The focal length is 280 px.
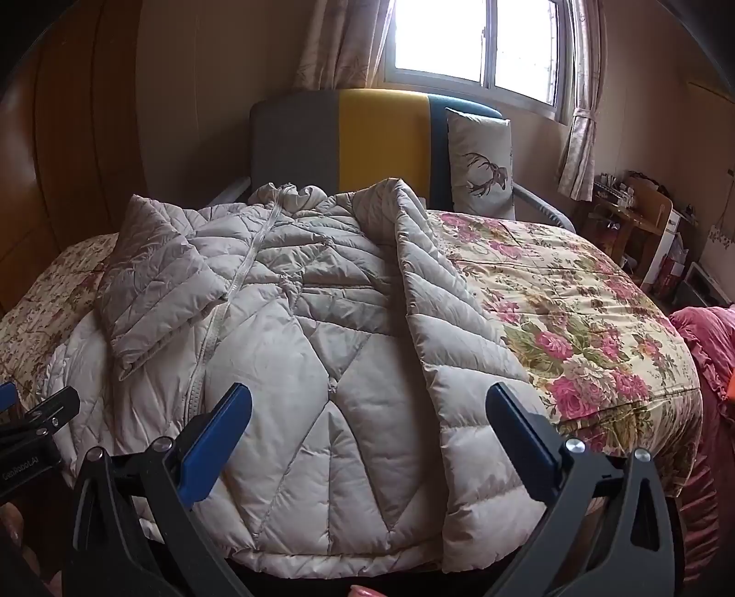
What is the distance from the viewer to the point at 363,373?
201 mm

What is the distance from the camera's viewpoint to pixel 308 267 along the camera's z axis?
303 mm

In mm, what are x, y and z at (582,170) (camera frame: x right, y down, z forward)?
(1308, -839, 1181)

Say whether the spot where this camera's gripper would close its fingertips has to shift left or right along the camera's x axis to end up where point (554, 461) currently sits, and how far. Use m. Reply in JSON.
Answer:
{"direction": "right", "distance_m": 0.054}

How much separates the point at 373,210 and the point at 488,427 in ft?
1.184

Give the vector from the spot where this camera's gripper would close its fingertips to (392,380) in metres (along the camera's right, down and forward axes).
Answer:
(0.017, 0.014, 0.065)

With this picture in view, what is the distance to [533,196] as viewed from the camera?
3.365ft

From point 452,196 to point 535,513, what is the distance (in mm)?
1227

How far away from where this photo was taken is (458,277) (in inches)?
11.23

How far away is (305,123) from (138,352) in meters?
1.192

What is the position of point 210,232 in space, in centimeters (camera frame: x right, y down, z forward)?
(-21.0, -10.4, 33.0)

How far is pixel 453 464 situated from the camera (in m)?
0.130

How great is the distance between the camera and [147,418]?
0.475 feet

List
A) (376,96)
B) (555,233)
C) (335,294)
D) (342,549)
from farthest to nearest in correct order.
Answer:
(376,96)
(555,233)
(335,294)
(342,549)

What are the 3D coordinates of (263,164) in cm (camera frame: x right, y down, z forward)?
(-45.5, -63.9, 107.1)

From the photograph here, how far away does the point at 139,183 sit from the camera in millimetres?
1108

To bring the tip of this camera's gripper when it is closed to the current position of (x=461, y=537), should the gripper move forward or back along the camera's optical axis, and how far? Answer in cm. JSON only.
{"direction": "back", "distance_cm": 2.5}

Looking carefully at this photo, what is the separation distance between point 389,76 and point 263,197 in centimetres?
121.8

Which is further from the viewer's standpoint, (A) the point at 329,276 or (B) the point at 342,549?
(A) the point at 329,276

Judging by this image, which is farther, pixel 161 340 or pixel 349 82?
pixel 349 82

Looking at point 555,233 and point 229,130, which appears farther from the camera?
point 229,130

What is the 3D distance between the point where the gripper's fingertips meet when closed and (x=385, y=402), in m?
0.058

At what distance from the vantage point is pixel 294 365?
0.655 ft

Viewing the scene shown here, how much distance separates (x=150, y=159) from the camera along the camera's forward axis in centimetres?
114.7

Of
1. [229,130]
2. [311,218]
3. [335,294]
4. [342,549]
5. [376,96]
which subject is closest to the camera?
[342,549]

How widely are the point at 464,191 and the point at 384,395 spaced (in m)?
1.133

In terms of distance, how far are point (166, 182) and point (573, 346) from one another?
6.321ft
